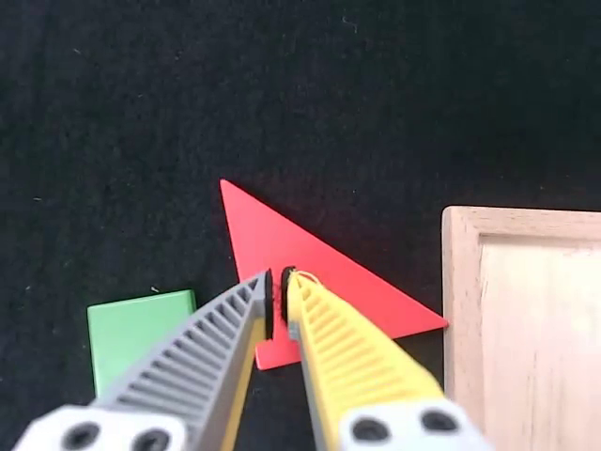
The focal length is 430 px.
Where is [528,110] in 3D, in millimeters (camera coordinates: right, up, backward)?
(90, 42, -162)

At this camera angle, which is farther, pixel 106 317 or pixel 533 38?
pixel 533 38

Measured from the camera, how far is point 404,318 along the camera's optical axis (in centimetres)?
14.3

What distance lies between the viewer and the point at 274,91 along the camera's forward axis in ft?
0.53

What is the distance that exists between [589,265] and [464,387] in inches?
2.53

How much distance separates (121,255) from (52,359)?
0.04 metres

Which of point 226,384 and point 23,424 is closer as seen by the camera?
point 226,384

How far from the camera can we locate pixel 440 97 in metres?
0.16

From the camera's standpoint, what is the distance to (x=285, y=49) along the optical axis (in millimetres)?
163

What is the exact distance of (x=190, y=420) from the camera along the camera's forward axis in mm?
74

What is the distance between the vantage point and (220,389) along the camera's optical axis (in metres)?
0.08

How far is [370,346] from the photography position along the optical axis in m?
0.10

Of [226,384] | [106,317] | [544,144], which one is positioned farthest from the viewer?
[544,144]

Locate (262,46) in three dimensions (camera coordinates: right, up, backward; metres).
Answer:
(-0.011, 0.066, -0.163)

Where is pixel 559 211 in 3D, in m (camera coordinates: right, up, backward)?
(0.096, 0.003, -0.153)

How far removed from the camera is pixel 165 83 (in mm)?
161

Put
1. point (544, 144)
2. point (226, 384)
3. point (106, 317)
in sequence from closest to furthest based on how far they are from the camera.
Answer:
point (226, 384), point (106, 317), point (544, 144)

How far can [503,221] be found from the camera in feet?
0.50

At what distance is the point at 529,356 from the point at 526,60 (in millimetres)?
110

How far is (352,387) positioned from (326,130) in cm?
10.1

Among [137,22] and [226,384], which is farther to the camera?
[137,22]

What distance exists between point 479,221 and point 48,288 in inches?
6.04

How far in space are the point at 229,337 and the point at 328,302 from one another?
2.7 cm
